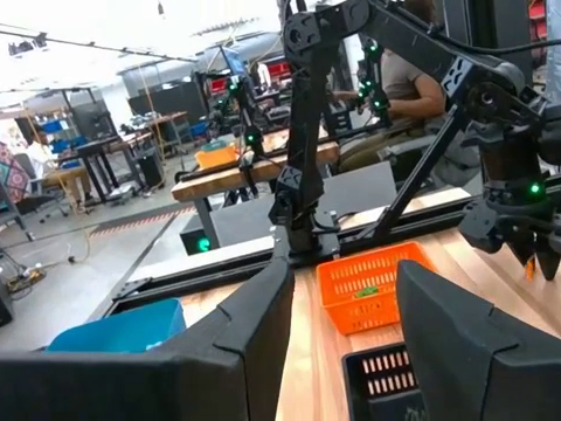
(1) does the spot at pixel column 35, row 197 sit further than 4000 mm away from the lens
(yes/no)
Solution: Yes.
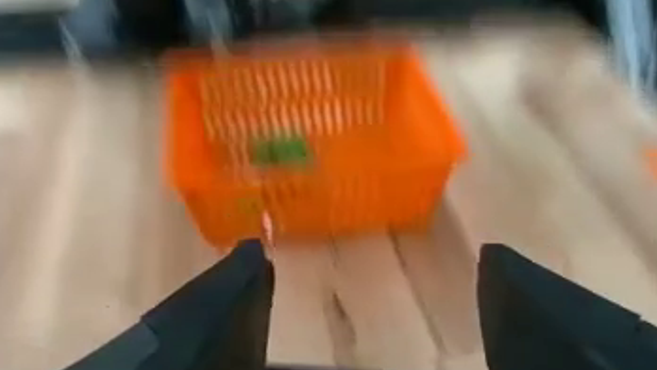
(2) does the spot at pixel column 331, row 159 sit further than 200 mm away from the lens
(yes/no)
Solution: Yes.
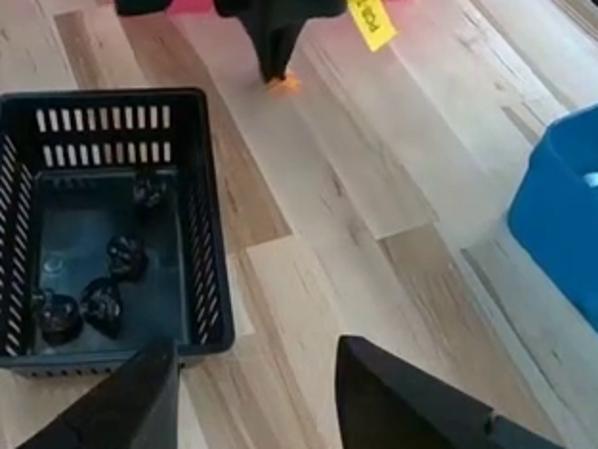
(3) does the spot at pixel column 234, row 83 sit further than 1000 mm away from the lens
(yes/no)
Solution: No.
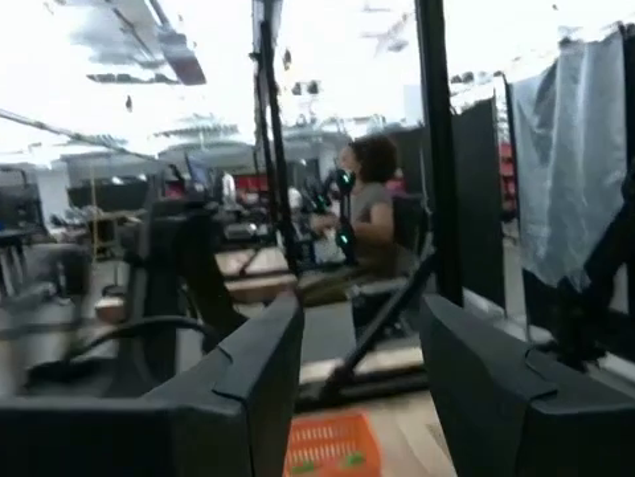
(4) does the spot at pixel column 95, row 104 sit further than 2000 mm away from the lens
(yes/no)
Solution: Yes.
